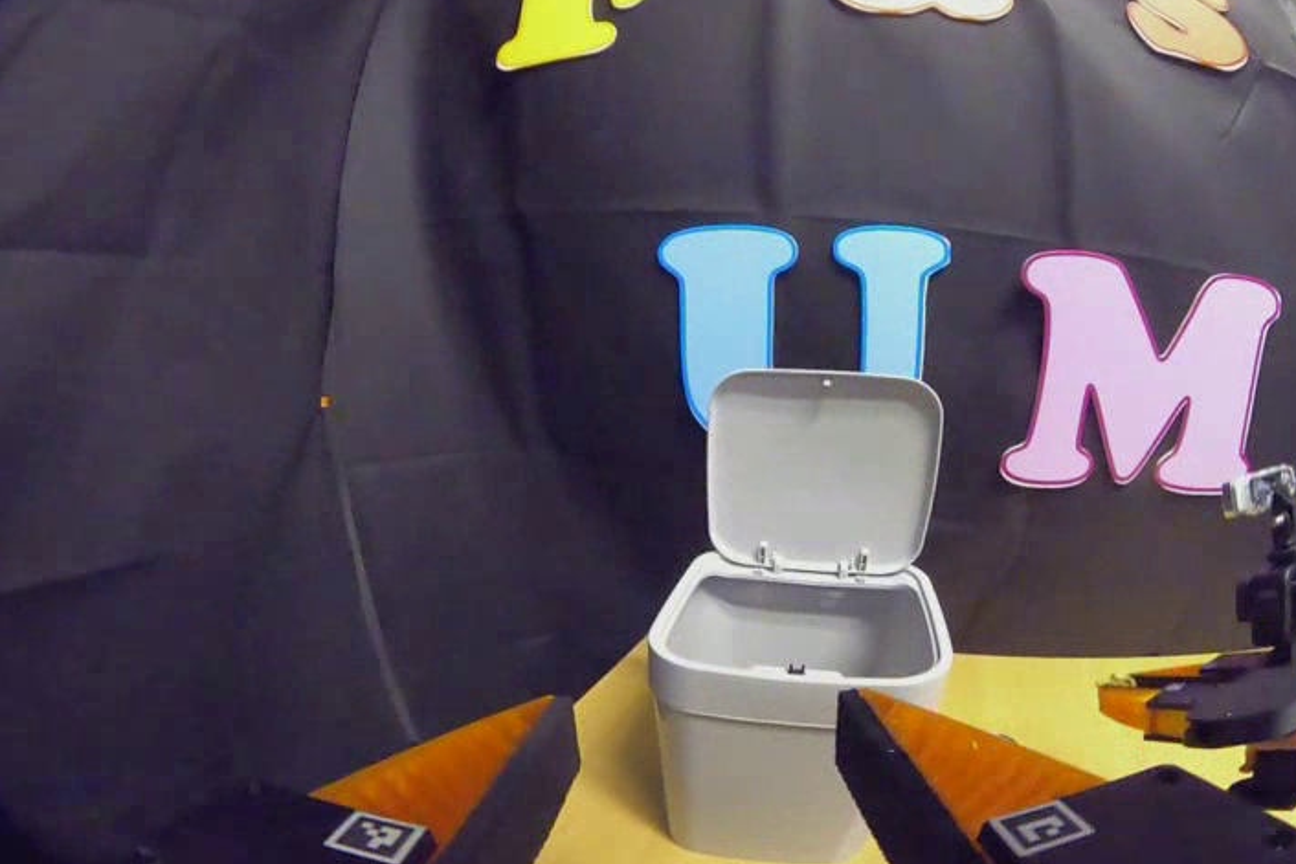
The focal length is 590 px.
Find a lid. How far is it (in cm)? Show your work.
Position in the image: (821, 448)
Endpoints: (707, 461), (936, 478)
Span in pixels = √((936 − 707)² + (478 − 461)²) = 230 px
Actual span ≈ 20.4 cm
Depth = focal length × actual span ÷ span in pixels = 590 × 20.4 ÷ 230 = 52.3 cm
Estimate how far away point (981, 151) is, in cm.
56.8
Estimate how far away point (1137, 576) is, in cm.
62.8
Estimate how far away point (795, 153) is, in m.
0.627
